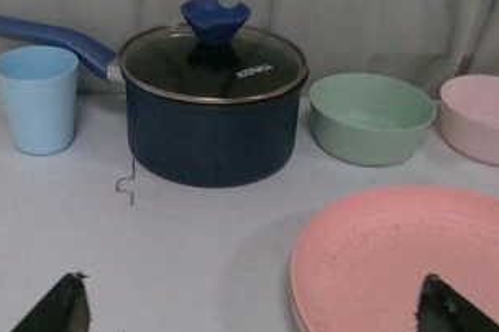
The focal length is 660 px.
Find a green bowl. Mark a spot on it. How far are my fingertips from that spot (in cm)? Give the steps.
Where the fingertips would meet: pixel (236, 279), depth ≈ 10.2 cm
Green bowl: pixel (352, 130), depth ≈ 58.6 cm
Forward = object depth - fingertip depth = 58.6 - 10.2 = 48.4 cm
Right of the fingertips ≈ 14.6 cm
Down from the fingertips ≈ -3.1 cm
Straight-line distance = √(forward² + right² + down²) = √(48.4² + 14.6² + (-3.1)²) = 50.6 cm
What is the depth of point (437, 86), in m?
0.704
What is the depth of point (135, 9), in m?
0.645
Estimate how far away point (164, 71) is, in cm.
55.8
